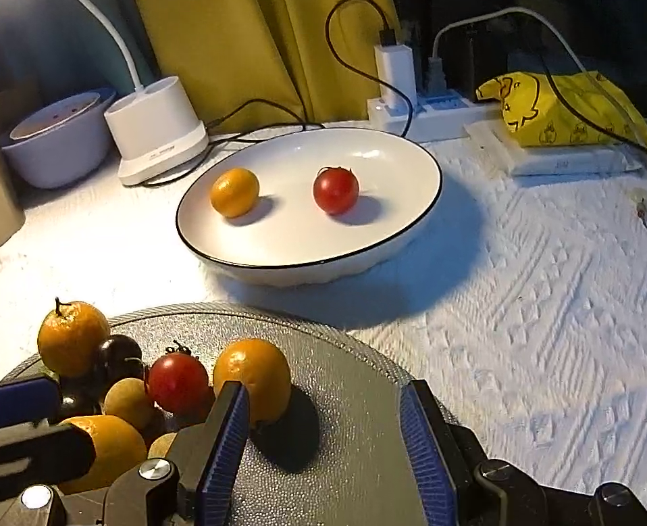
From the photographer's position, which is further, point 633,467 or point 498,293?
point 498,293

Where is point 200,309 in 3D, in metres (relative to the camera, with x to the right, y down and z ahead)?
(-0.071, 0.027, 0.233)

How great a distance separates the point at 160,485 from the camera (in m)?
0.07

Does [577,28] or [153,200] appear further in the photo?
[577,28]

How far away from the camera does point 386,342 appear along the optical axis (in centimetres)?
19.9

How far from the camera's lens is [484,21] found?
12.10 inches

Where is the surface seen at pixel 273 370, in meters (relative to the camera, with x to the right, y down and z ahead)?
(-0.020, 0.042, 0.161)

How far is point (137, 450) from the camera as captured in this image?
136mm

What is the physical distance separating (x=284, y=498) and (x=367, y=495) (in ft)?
0.10

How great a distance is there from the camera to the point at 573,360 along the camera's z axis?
16.9 cm

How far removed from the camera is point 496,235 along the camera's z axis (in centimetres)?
24.7

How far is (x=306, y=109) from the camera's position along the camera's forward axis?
43.9 cm

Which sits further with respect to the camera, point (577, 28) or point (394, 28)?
point (577, 28)

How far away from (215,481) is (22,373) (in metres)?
0.21

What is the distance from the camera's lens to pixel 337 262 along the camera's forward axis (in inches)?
8.10

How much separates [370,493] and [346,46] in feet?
1.23

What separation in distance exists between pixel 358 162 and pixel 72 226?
0.27 meters
